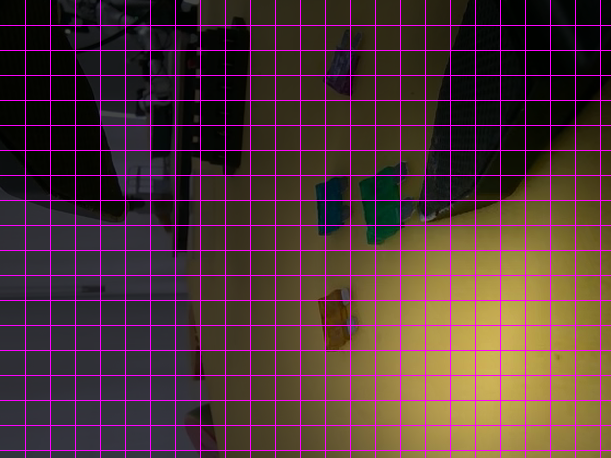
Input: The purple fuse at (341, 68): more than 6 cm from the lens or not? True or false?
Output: True.
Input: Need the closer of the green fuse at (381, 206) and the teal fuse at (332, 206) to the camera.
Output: green fuse
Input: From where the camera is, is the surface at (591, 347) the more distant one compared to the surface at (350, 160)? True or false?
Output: False.
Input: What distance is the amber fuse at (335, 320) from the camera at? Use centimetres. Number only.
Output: 15.0
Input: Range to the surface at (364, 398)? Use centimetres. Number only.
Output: 13.6
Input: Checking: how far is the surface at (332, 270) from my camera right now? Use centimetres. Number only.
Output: 16.0
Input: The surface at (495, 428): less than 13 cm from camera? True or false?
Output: True.
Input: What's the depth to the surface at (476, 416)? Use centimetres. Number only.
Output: 9.0
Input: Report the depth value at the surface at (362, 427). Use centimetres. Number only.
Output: 13.7
